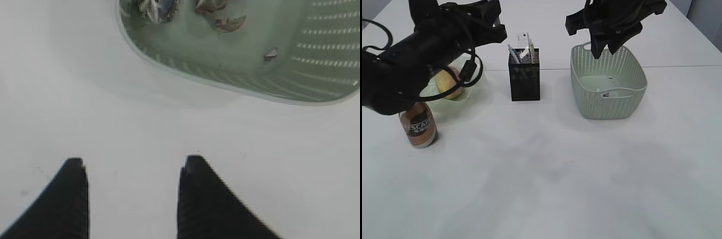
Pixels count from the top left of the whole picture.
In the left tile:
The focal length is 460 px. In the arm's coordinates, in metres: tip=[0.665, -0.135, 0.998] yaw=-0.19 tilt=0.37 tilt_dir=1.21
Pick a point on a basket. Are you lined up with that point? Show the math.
Basket: pixel (340, 26)
Where the gripper would land: (107, 92)
Gap right in the image ≈ 0.148 m
Gap up in the image ≈ 0.044 m
Image right, in the arm's axes = (cos(yaw), sin(yaw)) = (cos(-0.19), sin(-0.19)) = (0.982, -0.189)
Image up, in the arm's axes = (-sin(yaw), cos(yaw)) = (0.189, 0.982)
Move = gap right × image right + gap up × image up = 0.148 × (0.982, -0.189) + 0.044 × (0.189, 0.982) = (0.154, 0.015) m
Goal = tip + move = (0.665, -0.135) + (0.154, 0.015) = (0.819, -0.120) m
Length of the move = √(0.154² + 0.015²) = 0.155 m
Lined up (within 0.02 m)? 0.155 ≥ 0.02, so no
